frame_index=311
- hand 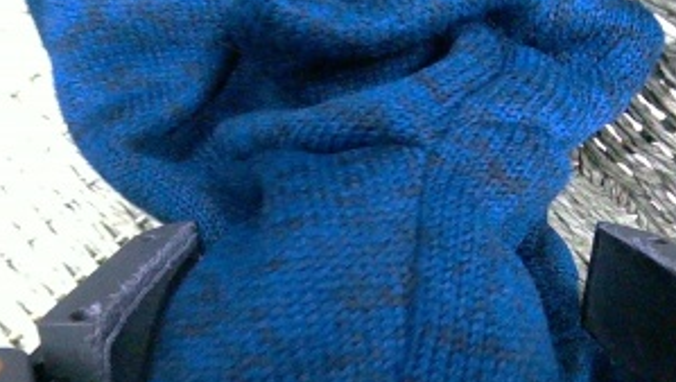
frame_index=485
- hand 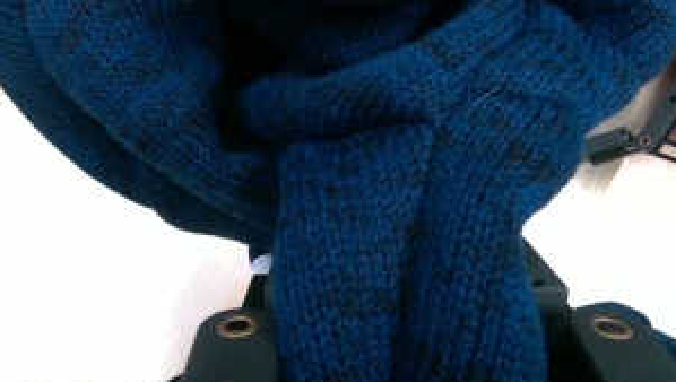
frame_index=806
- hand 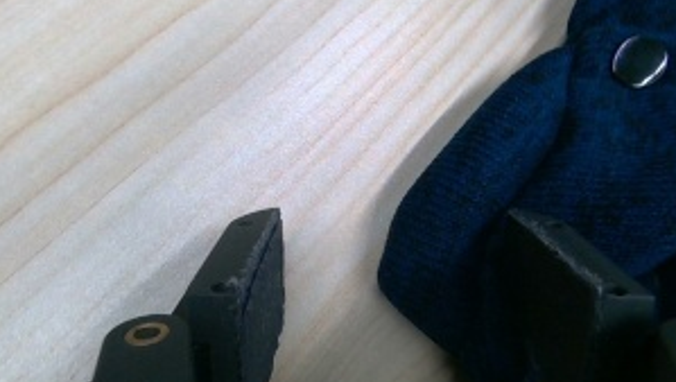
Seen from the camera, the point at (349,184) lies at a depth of 12.1 centimeters.
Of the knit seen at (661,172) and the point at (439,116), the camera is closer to the knit seen at (661,172).
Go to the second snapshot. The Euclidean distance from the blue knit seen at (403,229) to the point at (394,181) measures 0.7 centimeters.
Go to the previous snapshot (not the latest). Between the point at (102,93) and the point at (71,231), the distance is 22.8 centimeters.
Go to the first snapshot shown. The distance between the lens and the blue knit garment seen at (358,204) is 7.5 centimeters.
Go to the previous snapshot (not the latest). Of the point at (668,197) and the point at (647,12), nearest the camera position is the point at (647,12).
